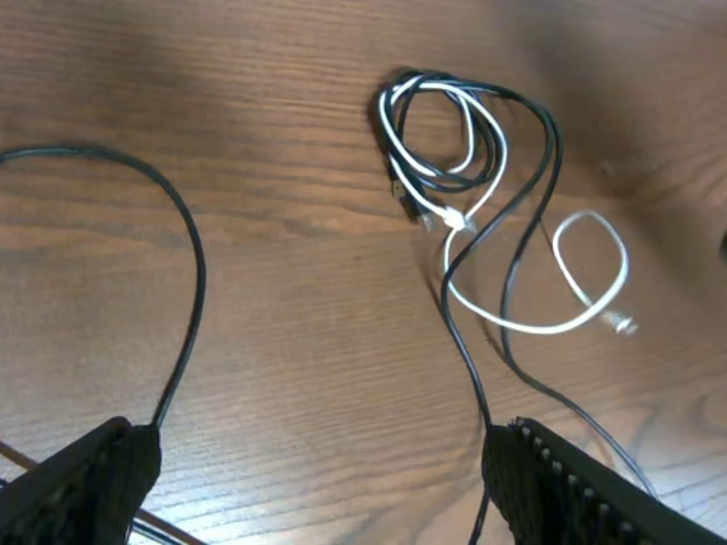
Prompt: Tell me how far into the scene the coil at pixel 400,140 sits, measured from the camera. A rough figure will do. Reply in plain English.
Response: The depth at the coil at pixel 400,140 is 14 inches.

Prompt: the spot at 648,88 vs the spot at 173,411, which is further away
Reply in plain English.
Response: In this photo, of the spot at 648,88 and the spot at 173,411, the more distant one is the spot at 648,88.

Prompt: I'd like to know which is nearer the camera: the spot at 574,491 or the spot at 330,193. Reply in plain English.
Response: The nearer to the camera, of the spot at 574,491 and the spot at 330,193, is the spot at 574,491.

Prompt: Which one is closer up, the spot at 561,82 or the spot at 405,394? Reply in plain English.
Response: In the comparison between the spot at 561,82 and the spot at 405,394, the closer to the camera is the spot at 405,394.

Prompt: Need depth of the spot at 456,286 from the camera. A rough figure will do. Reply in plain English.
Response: The distance from the camera to the spot at 456,286 comes out to 14 inches.

